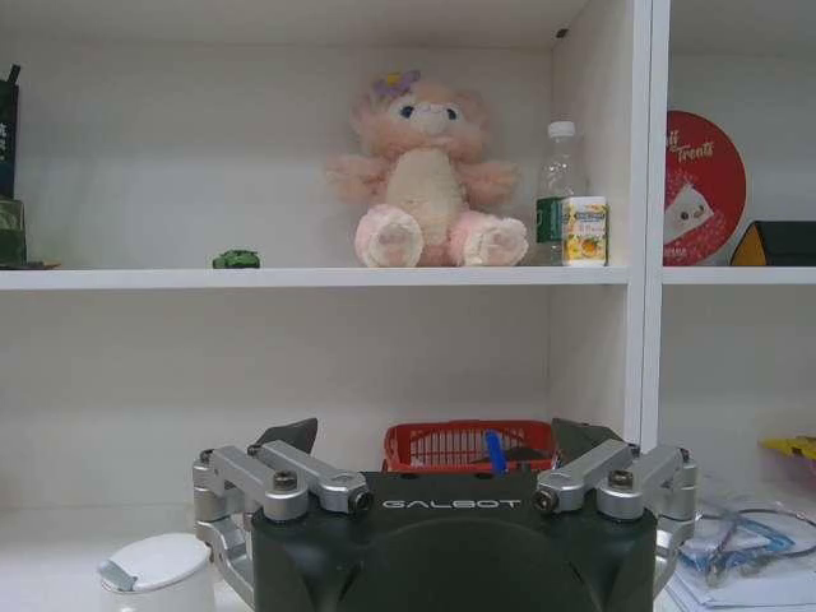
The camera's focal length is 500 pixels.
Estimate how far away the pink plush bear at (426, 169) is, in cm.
63.8
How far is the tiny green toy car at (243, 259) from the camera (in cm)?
60.0
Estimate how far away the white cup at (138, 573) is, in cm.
38.9
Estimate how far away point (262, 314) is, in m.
0.744
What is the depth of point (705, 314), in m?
0.797
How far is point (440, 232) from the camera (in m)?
0.613
